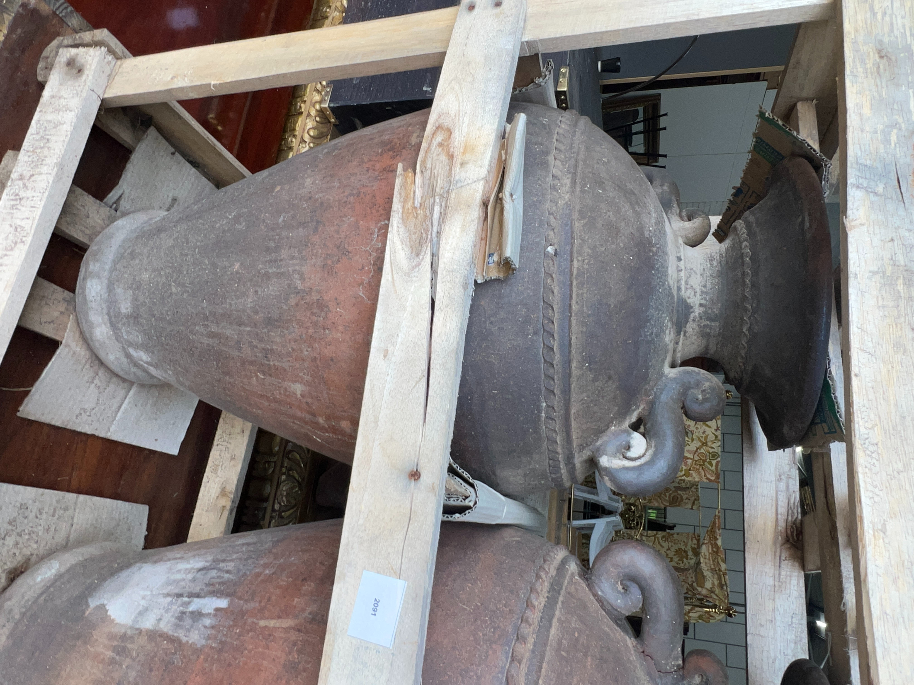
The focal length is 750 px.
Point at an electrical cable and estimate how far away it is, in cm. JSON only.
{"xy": [657, 76], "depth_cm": 192.3}
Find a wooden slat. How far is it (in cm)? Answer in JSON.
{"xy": [160, 118], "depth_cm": 110.7}
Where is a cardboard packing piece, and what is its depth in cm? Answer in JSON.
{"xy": [765, 162], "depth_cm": 95.8}
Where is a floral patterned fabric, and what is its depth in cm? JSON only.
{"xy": [690, 546], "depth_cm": 191.8}
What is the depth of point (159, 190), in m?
1.15
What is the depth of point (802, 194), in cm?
83.7
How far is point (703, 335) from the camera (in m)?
0.87
